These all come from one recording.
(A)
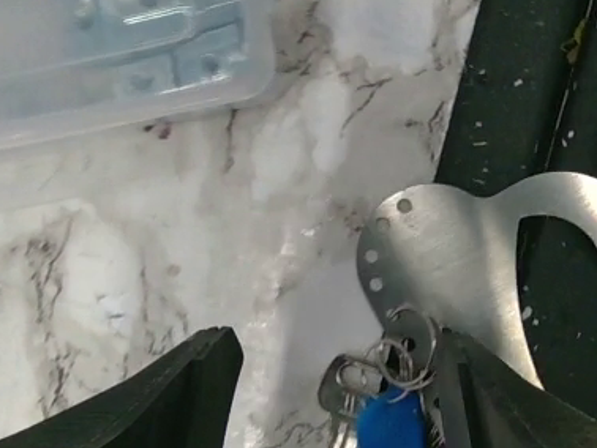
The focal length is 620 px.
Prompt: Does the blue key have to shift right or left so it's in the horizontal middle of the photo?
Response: Left

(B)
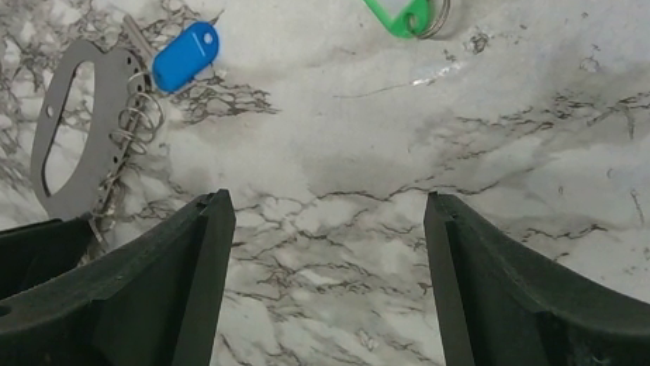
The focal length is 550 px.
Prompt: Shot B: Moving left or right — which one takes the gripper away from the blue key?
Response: Right

